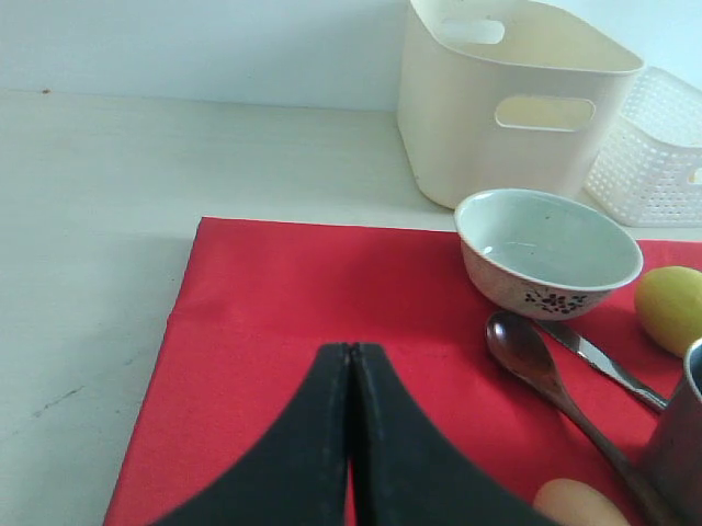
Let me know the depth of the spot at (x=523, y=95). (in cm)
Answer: 41.0cm
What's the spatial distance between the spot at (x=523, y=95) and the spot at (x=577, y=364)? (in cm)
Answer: 19.9cm
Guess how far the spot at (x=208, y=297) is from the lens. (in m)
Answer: 0.362m
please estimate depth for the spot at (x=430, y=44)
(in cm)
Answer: 46.4cm
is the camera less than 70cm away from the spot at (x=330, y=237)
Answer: Yes
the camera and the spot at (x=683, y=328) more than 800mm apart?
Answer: No
